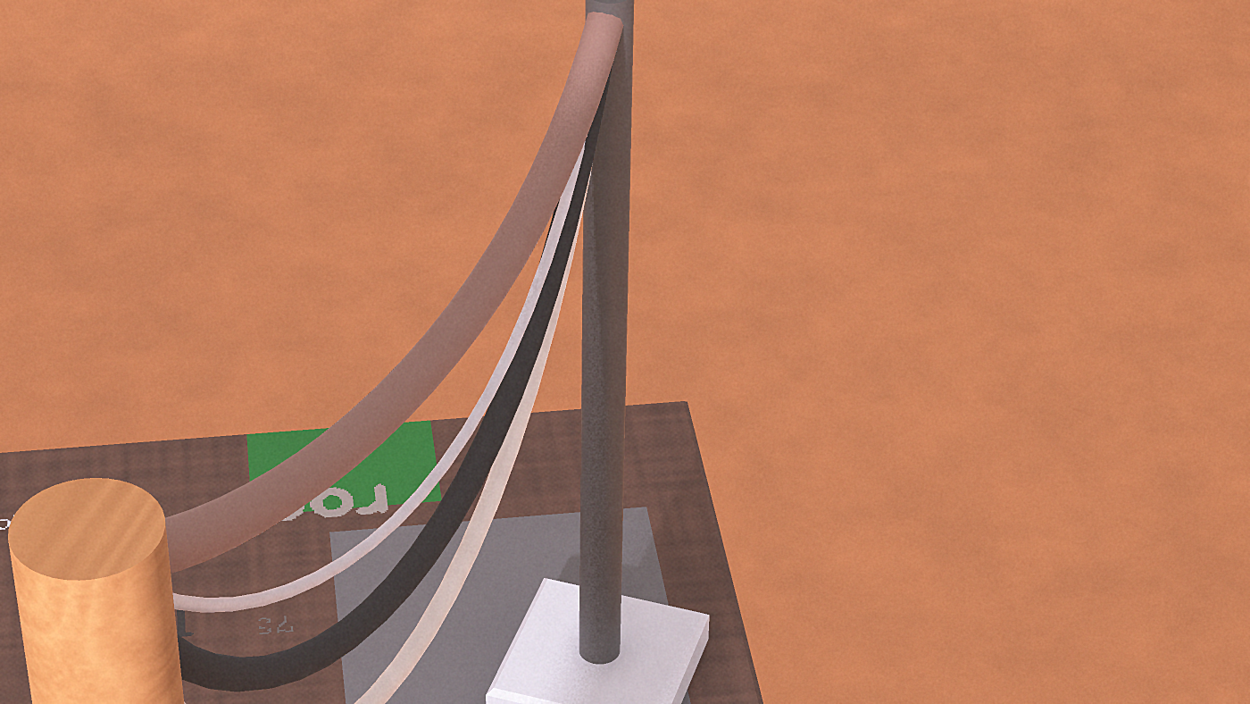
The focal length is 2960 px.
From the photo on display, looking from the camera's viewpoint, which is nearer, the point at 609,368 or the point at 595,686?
the point at 609,368

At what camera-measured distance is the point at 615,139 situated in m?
0.84

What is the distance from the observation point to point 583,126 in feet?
2.62

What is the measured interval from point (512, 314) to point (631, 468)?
1106 mm

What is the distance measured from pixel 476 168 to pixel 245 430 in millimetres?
358

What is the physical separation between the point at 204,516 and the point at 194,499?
1.531 ft

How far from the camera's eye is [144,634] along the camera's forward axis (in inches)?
21.09

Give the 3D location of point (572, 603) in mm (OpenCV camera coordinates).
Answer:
(-17, 84, 983)

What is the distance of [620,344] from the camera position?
882 millimetres

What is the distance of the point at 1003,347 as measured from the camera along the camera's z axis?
7.027ft

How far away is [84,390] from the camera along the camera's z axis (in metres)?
2.08

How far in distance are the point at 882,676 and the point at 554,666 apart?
93.4 centimetres

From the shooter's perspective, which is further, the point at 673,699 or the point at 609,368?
the point at 673,699

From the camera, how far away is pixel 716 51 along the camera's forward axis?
8.051 ft

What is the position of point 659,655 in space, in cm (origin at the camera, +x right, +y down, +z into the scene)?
(1.1, 9.9, 96.4)

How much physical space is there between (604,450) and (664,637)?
0.09 m

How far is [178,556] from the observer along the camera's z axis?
0.56 metres

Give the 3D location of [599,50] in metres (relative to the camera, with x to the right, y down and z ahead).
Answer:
(-0.007, -0.082, 0.807)

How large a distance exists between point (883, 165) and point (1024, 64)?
19.8 cm

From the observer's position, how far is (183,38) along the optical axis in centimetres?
245.6
